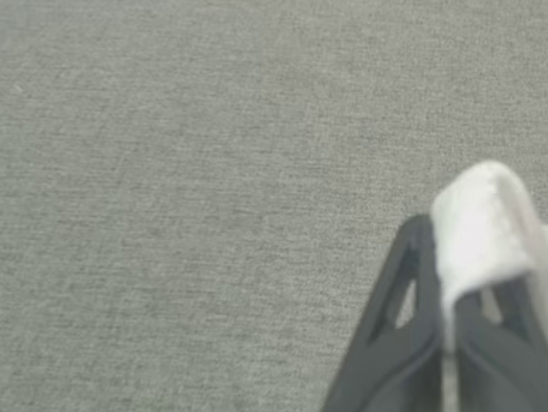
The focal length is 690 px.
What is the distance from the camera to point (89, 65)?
0.325m

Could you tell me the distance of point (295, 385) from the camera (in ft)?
0.686

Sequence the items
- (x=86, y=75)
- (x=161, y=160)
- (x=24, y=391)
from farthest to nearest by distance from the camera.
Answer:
(x=86, y=75)
(x=161, y=160)
(x=24, y=391)

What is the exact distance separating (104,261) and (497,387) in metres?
0.195

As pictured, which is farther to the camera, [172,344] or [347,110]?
[347,110]

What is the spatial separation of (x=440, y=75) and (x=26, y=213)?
6.41 inches

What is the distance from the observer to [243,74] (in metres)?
0.306

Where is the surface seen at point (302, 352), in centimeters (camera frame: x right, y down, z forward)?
(0.9, 4.4, 21.4)

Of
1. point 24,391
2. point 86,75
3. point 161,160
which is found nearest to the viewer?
point 24,391

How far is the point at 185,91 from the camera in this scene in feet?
0.997

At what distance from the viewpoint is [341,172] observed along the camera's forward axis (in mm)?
258

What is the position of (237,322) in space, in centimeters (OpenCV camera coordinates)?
(-1.0, 3.6, 22.5)

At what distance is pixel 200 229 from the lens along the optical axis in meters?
0.251

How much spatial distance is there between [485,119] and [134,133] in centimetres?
13.5

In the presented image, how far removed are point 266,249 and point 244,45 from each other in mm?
118

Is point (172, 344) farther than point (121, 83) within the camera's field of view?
No

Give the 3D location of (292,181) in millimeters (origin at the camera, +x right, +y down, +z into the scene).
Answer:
(7, -9, 259)

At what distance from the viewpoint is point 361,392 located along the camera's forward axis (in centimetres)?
7.3

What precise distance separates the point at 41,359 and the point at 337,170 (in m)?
0.109

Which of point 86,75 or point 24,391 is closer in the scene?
point 24,391

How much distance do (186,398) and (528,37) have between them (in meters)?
0.211

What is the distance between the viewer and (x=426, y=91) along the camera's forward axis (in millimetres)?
282

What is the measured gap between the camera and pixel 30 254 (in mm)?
256
